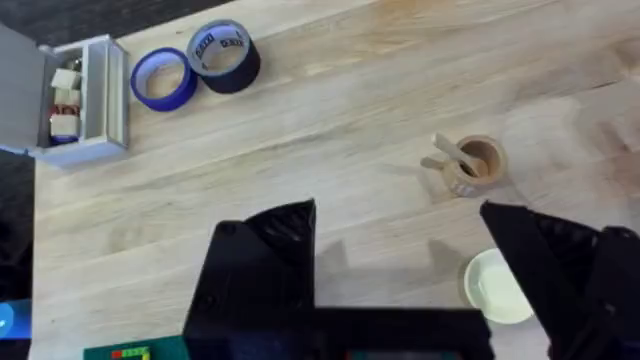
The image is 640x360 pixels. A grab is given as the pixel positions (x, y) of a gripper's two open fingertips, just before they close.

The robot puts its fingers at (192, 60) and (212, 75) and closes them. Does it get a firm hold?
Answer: No

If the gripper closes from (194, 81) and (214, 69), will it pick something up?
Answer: Yes

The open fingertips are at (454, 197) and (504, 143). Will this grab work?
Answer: Yes

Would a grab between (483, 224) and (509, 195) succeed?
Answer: No

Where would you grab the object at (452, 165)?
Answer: [[455, 132], [492, 198]]

